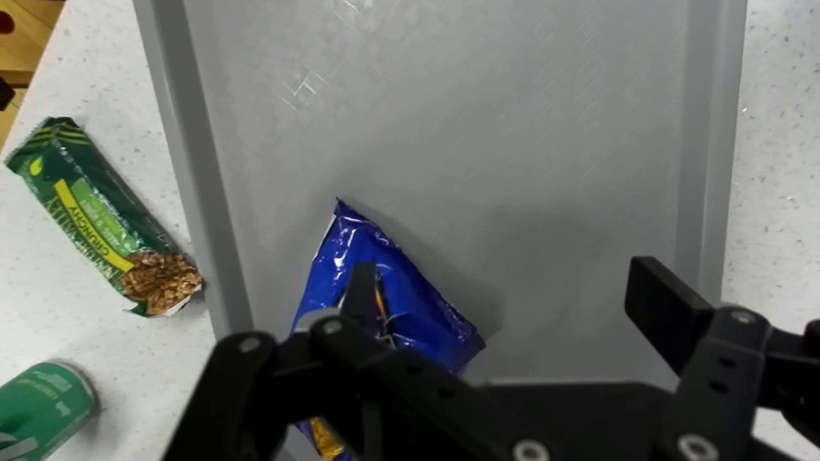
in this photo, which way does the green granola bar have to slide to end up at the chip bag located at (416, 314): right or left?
right
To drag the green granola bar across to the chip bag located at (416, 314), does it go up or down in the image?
down
